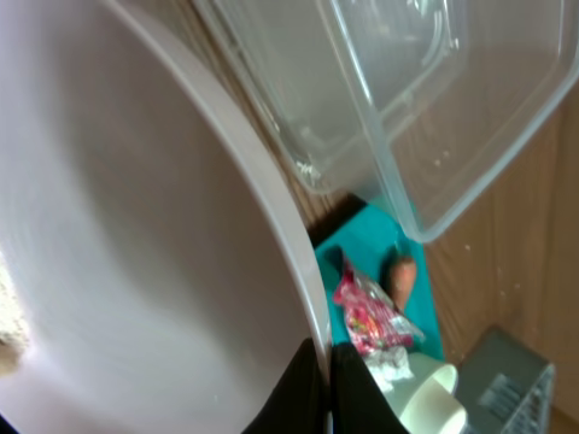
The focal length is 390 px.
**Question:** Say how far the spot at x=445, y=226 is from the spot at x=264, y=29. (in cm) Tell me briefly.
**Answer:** 15.1 cm or so.

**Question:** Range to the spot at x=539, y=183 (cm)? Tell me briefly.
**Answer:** About 54.2 cm from the camera.

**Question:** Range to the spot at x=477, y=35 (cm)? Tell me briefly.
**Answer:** Close to 31.2 cm.

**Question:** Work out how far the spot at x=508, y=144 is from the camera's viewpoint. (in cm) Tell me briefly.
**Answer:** 23.1 cm.

